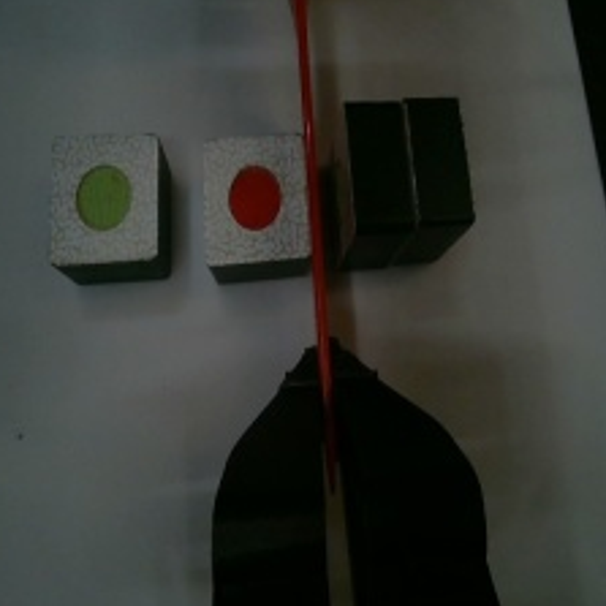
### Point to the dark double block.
column 408, row 177

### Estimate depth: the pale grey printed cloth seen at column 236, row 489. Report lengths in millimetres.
not visible

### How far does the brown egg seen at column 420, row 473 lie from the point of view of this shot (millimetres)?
not visible

